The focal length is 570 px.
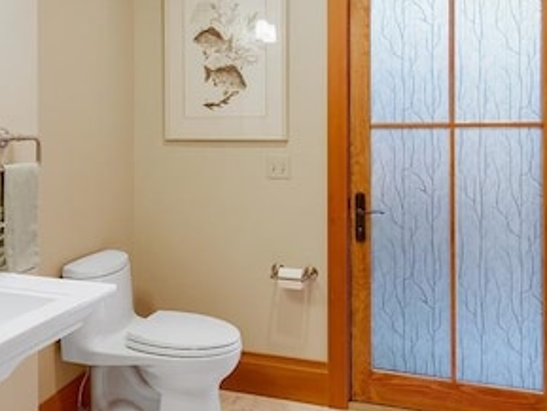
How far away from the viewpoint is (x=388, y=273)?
103 inches

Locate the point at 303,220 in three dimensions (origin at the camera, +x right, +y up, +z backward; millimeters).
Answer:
(131, -56, -2664)

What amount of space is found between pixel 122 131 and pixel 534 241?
188cm

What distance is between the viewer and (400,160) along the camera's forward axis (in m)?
2.54

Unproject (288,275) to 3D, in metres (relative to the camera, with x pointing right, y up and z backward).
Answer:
(0.06, -0.30, -2.62)

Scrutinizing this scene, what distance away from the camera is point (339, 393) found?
2702 mm

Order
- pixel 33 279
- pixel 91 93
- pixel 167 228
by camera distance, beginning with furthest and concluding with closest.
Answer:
pixel 167 228 → pixel 91 93 → pixel 33 279

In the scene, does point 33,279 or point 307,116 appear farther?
point 307,116

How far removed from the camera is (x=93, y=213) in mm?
2485

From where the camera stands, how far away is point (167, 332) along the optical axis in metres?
2.30

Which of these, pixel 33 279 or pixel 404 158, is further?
pixel 404 158

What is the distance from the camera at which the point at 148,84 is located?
2770 millimetres

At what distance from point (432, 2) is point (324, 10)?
46cm

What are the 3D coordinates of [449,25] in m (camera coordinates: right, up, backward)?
(0.75, 0.78, -2.41)

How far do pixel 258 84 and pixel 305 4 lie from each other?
0.42 m

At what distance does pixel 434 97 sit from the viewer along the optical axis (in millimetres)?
2468

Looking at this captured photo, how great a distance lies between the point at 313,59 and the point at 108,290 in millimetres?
1486

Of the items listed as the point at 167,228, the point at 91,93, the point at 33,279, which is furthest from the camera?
the point at 167,228

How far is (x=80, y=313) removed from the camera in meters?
1.39

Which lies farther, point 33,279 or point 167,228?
point 167,228

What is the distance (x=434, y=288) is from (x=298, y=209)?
0.67 m

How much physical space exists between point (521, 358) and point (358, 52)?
1.45 m

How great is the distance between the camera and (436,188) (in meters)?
2.52
